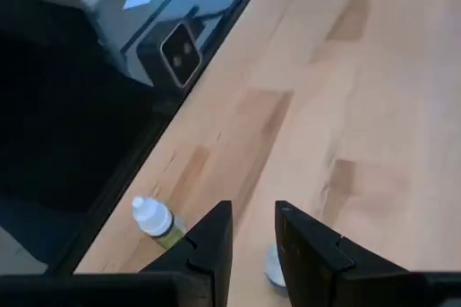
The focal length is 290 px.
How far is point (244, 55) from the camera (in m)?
0.285
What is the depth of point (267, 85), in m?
0.252
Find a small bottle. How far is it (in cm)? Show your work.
Position in the image: (161, 225)
Opposite edges: (144, 231), (167, 208)
Size in pixels = sqrt((167 - 144)^2 + (231 - 208)^2) = 33 px
Actual size: about 1.8 cm
Depth = focal length * actual size / size in pixels = 290 * 1.8 / 33 = 15.8 cm
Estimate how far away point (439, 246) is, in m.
0.149
